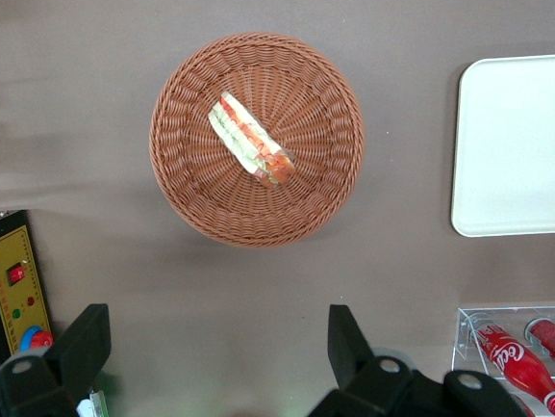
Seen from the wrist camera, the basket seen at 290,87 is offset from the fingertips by 7.3 centimetres to the right.
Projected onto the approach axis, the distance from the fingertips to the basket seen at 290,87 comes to 39.7 centimetres.
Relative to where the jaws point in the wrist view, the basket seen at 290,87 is 13.7 centimetres up.
